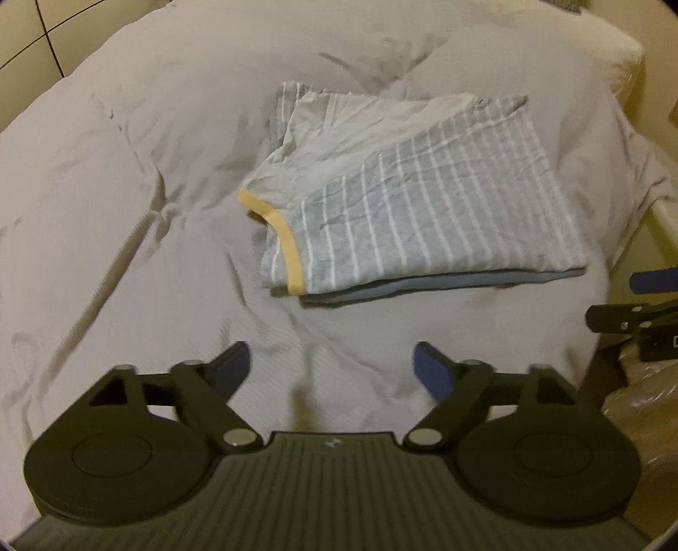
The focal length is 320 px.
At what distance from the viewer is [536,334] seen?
9.24 inches

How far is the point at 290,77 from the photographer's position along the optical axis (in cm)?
35.0

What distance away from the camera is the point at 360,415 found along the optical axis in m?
0.209

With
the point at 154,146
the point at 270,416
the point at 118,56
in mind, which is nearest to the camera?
the point at 270,416

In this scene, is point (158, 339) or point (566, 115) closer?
point (158, 339)

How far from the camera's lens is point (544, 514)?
35 mm

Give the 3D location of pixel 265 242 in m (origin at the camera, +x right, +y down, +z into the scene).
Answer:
(-0.066, -0.036, 0.288)

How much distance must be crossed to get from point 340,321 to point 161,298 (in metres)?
0.167

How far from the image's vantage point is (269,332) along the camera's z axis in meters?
0.242

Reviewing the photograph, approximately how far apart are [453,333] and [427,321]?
0.076 ft

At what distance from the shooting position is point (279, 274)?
10.07 inches

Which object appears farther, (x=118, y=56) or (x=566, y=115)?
(x=118, y=56)

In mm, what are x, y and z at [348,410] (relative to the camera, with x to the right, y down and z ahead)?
(8, 90, 211)

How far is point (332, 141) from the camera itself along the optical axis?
0.320 meters

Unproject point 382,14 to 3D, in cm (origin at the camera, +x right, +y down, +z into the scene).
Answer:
(8.8, -51.4, 45.0)

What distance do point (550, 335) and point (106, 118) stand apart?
0.729m

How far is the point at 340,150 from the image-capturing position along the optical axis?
0.315 meters

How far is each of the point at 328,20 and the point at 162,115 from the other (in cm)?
32.9

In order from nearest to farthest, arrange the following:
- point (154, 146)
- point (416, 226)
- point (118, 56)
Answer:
point (416, 226)
point (154, 146)
point (118, 56)

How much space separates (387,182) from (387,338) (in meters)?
0.148

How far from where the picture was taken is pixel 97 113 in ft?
1.408

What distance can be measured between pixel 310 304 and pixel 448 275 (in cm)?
11.5

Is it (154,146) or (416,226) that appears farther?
(154,146)
